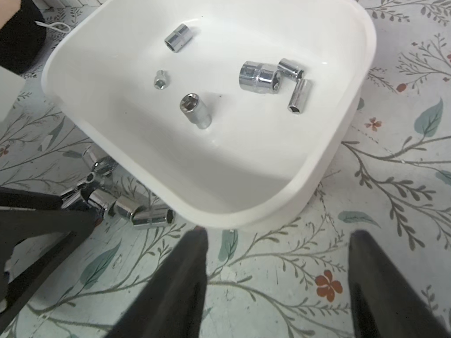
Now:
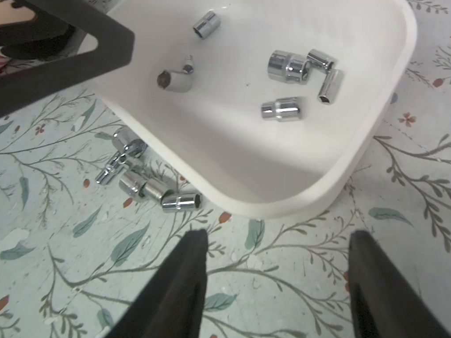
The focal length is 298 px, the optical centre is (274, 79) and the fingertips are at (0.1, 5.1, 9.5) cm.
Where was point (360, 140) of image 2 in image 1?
[325, 145]
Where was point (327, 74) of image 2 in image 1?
[297, 83]
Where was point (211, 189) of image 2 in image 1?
[182, 203]
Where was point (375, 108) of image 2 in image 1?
[340, 113]
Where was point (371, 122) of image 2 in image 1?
[336, 127]
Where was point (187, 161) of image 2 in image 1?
[156, 176]
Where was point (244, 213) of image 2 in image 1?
[216, 224]
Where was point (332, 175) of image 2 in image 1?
[299, 180]
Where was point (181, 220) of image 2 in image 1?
[153, 236]
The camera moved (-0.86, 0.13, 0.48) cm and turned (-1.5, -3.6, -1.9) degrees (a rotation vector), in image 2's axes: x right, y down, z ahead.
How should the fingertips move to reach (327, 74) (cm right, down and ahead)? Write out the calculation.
In image 1: (297, 83)
Lens distortion: small
Without the rotation = (297, 83) rotated by (1.5, 3.6, 1.9) degrees = (316, 76)
Disparity in x = 316 - 327 = -11 px
Pixels from centre = 316 - 274 = 42 px
Depth = (focal length * move right - pixels from centre * move ahead) / disparity = (298 * (-0.86) - 42 * 0.48) / (-11) = (-256.28 - 20.16) / (-11) = -276.44 / (-11) = 25.1 cm
Right of the camera = (x - centre x) * depth / focal length = (327 - 274) * 25.1 / 298 = 4.5 cm
Down from the camera = (y - centre y) * depth / focal length = (74 - 79) * 25.1 / 298 = -0.4 cm
From the fingertips = (right, down, depth) - fingertips = (4.5, -0.4, 25.1) - (0.1, 5.1, 9.5) = (4.4, -5.5, 15.6) cm
Is that point where the fingertips would close? no
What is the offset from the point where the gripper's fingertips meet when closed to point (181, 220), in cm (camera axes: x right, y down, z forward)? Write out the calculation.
In image 1: (153, 236)
Lens distortion: small
Without the rotation = (153, 236) rotated by (1.5, 3.6, 1.9) degrees = (171, 219)
Disparity in x = 171 - 181 = -10 px
Pixels from centre = 171 - 274 = -103 px
Depth = (focal length * move right - pixels from centre * move ahead) / disparity = (298 * (-0.86) - (-103) * 0.48) / (-10) = (-256.28 - (-49.44)) / (-10) = -206.84 / (-10) = 20.7 cm
Right of the camera ≈ -6.5 cm
Down from the camera ≈ 9.1 cm
From the fingertips = (right, down, depth) - fingertips = (-6.5, 9.1, 20.7) - (0.1, 5.1, 9.5) = (-6.6, 4.0, 11.2) cm
Is that point where the fingertips would close? no
